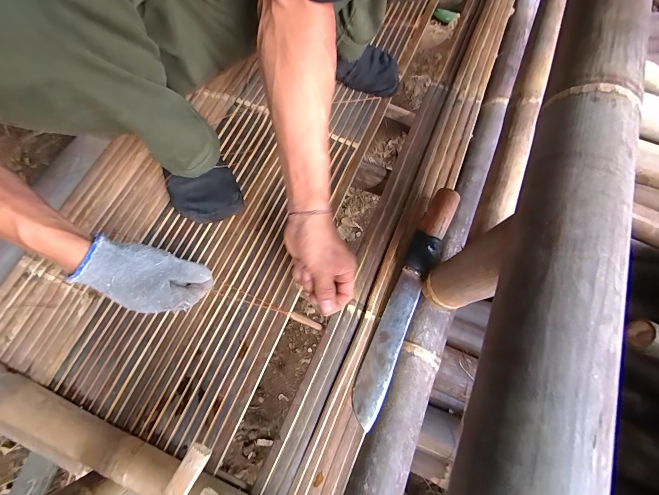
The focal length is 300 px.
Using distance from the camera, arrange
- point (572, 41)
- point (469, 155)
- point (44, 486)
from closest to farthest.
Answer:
point (572, 41), point (469, 155), point (44, 486)

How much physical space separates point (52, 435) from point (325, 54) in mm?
540

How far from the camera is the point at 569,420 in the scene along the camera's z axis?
156 millimetres

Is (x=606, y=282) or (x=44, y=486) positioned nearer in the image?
(x=606, y=282)

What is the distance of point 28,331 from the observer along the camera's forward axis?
42.0 centimetres

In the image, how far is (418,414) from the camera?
38.5 centimetres

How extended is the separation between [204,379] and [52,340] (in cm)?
22.1

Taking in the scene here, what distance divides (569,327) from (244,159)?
1.573 ft

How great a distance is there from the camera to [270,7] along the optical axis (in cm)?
30.1

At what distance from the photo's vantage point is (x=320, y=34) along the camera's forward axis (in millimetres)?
302

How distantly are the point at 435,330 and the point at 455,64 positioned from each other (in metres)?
0.502

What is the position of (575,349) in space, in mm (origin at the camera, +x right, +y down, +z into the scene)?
(138, 57, 169)

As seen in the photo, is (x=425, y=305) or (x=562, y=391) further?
(x=425, y=305)

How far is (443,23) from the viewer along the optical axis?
1.121 m

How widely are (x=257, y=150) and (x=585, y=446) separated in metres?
0.518

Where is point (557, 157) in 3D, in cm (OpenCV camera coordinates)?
(17.2, -6.7, 22.7)

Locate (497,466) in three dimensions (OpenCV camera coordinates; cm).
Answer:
(8.9, 11.6, 16.0)

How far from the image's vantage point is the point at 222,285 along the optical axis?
1.441 ft

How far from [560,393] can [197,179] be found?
0.472m

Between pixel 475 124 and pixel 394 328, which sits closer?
pixel 394 328

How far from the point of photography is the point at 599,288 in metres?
0.181

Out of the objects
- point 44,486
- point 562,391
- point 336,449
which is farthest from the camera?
point 44,486

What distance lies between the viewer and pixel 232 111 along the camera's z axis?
543mm
